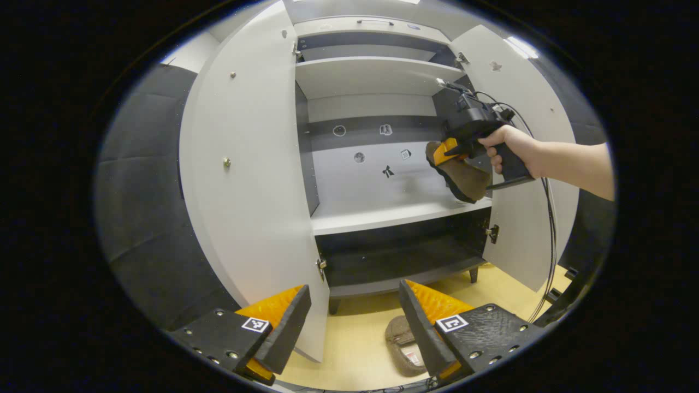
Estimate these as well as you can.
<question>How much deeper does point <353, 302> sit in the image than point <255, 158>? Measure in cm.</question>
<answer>Roughly 32.3 cm.</answer>
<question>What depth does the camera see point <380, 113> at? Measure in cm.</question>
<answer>Roughly 55.3 cm.</answer>
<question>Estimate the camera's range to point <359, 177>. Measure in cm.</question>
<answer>Roughly 59.7 cm.</answer>
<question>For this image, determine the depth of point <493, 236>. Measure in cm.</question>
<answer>Roughly 36.3 cm.</answer>
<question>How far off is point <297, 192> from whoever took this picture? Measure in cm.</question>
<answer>Roughly 28.5 cm.</answer>
